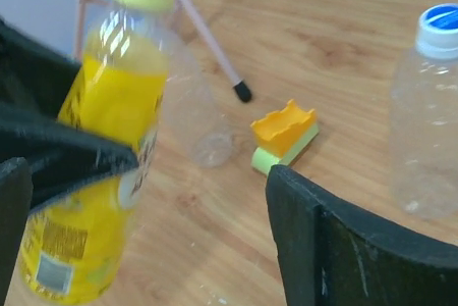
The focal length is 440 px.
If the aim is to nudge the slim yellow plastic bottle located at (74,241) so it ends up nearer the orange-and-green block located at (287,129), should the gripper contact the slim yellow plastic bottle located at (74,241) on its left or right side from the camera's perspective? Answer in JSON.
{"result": "left"}
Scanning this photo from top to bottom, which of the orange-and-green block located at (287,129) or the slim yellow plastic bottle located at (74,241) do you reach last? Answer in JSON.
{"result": "the slim yellow plastic bottle"}
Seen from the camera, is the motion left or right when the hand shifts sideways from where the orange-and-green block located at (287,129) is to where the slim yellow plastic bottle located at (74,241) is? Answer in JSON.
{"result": "left"}
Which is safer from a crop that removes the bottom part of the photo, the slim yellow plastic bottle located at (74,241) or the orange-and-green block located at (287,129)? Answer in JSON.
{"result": "the orange-and-green block"}
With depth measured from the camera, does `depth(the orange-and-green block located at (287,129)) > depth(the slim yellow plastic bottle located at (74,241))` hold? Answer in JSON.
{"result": "yes"}
